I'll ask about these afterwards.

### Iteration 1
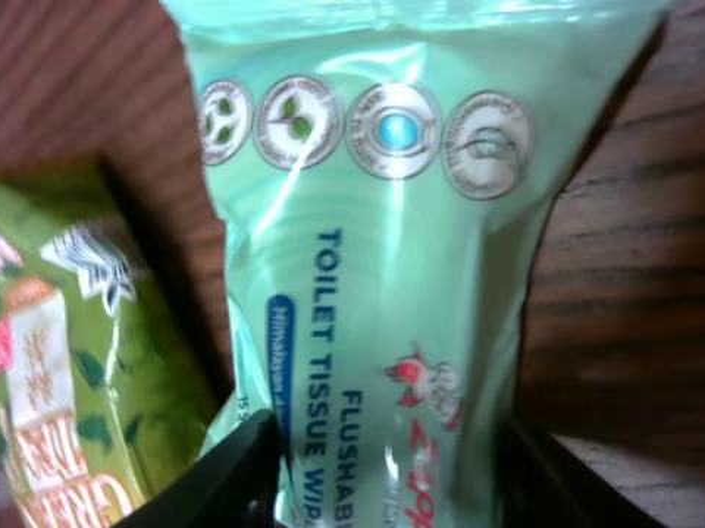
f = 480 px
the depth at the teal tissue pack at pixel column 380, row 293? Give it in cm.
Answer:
7.8 centimeters
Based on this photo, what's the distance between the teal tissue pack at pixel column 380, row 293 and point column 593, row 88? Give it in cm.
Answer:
4.8 centimeters

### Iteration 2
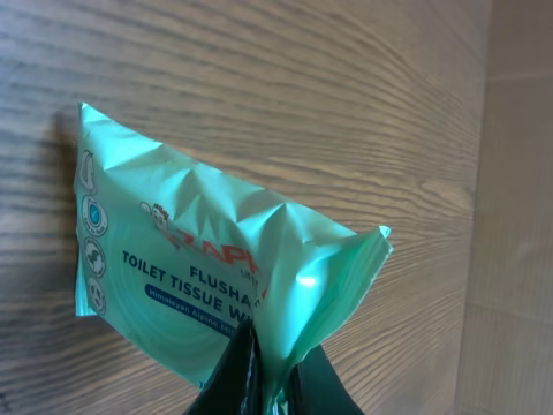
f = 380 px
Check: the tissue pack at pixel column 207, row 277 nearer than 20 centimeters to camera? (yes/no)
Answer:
Yes
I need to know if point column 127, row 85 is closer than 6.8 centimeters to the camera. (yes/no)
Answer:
No
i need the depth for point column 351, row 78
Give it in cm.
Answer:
30.8 centimeters
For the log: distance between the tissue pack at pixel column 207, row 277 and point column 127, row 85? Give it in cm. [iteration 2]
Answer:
11.0 centimeters

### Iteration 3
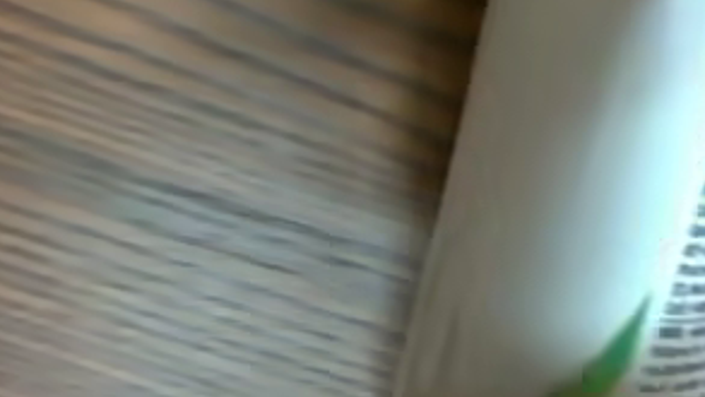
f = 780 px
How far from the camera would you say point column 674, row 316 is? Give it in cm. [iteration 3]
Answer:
9.5 centimeters
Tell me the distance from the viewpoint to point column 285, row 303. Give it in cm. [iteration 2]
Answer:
7.5 centimeters
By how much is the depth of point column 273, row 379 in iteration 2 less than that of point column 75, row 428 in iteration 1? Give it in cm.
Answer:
5.3 centimeters
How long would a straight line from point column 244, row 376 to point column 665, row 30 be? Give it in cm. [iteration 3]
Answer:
8.9 centimeters
